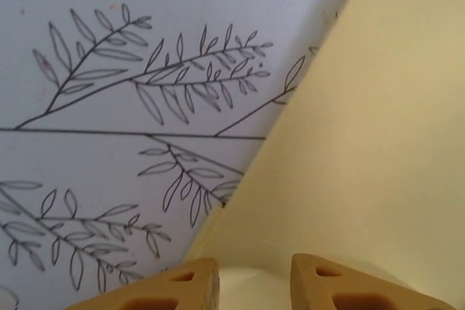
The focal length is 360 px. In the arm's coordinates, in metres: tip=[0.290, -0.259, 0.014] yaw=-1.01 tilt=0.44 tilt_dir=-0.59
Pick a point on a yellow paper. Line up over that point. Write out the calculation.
Yellow paper: pixel (400, 165)
Where the gripper would land: (248, 265)
Offset right in the picture ~ 0.050 m
Offset up in the picture ~ 0.022 m
Picture right, in the arm's axes = (cos(yaw), sin(yaw)) = (cos(-1.01), sin(-1.01)) = (0.532, -0.847)
Picture up, in the arm's axes = (-sin(yaw), cos(yaw)) = (0.847, 0.532)
Move = offset right * picture right + offset up * picture up = 0.050 * (0.532, -0.847) + 0.022 * (0.847, 0.532) = (0.045, -0.031) m
Target = tip + move = (0.290, -0.259) + (0.045, -0.031) = (0.335, -0.290) m
Distance to move = sqrt(0.045**2 + (-0.031)**2) = 0.055 m
Lined up before moving (within 0.02 m)? 0.055 >= 0.02, so no
